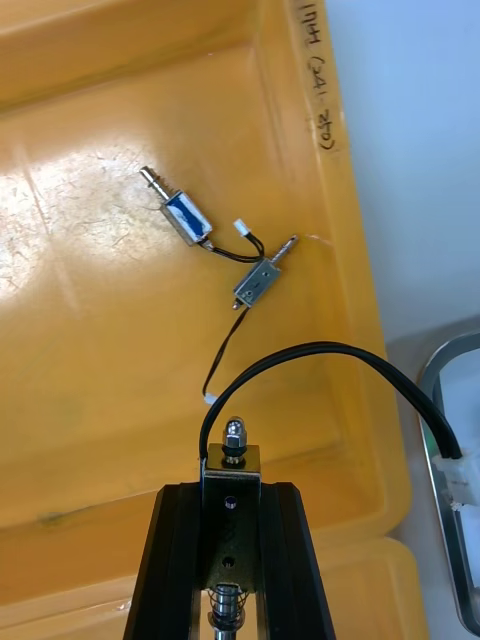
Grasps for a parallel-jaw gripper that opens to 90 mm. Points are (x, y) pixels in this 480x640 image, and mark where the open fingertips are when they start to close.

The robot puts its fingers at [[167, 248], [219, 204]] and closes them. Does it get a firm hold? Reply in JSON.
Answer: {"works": true}

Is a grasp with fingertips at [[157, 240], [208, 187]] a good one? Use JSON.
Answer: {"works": true}

